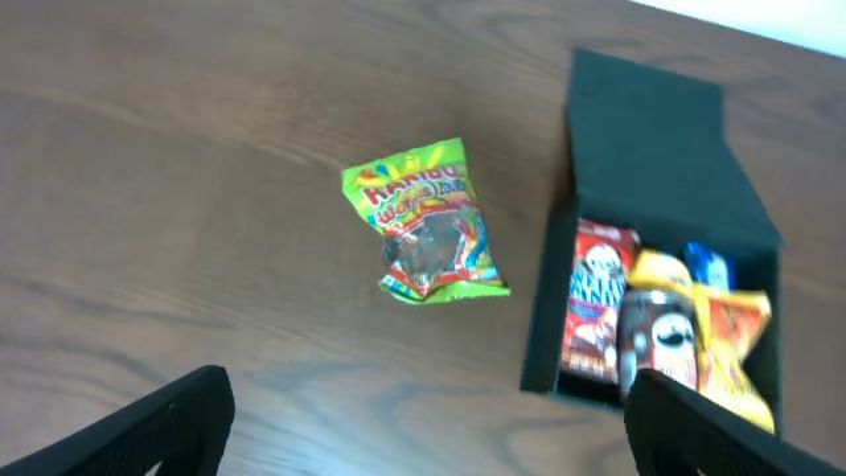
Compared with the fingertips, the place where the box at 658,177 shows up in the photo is higher.
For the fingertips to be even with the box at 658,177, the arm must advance 340 mm.
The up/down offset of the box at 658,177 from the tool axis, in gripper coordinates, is 62 mm down.
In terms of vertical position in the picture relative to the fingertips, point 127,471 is further down.
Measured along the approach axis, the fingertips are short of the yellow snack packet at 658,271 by 276 mm.
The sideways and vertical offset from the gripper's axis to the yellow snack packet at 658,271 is 219 mm right and 132 mm down.
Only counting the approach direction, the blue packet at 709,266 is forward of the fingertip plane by 293 mm.
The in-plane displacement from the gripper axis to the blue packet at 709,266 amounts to 278 mm right and 137 mm down.
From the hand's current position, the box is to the right.
